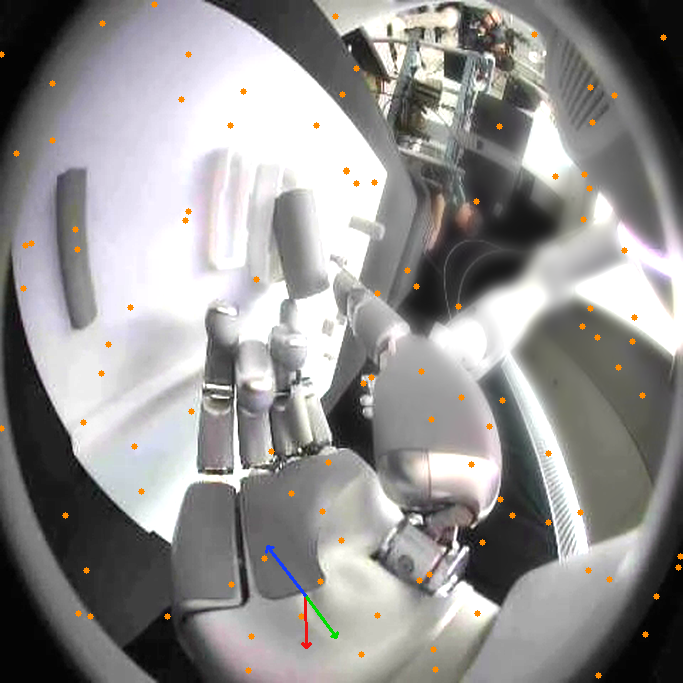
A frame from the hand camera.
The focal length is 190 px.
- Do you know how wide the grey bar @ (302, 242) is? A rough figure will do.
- 0.03 meters
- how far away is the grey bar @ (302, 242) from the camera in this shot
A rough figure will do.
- 0.11 meters
